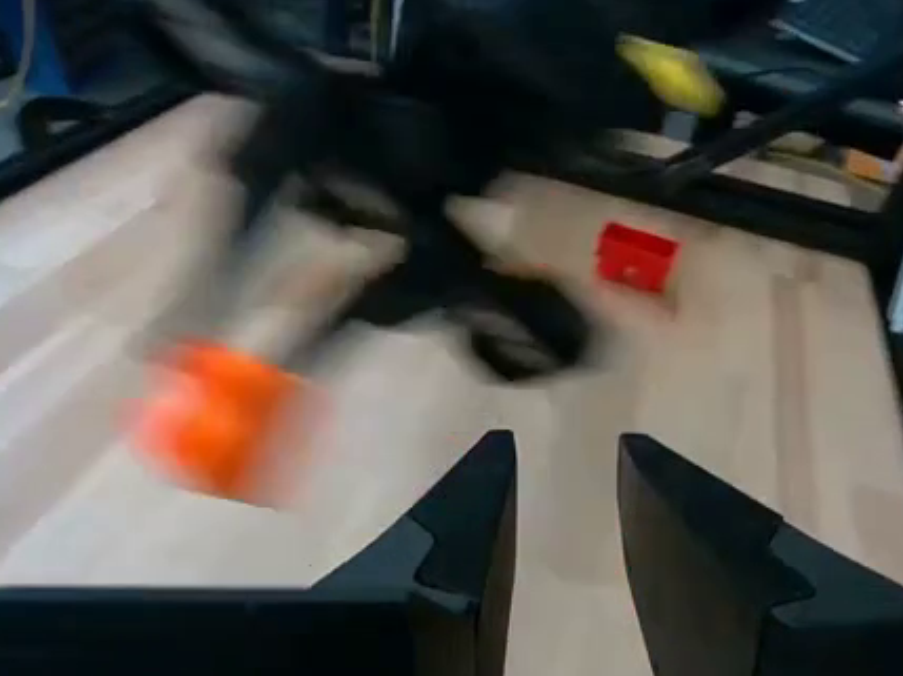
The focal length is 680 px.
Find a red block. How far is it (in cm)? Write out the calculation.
Location: (636, 255)
Endpoints: (599, 247), (669, 268)
Size in pixels = √((669 - 599)² + (268 - 247)²) = 73 px
Real size ≈ 6.1 cm
Distance from the camera = focal length × real size / size in pixels = 680 × 6.1 / 73 = 56.8 cm
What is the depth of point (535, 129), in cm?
19.5
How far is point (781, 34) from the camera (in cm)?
102.4
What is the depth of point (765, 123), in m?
0.61
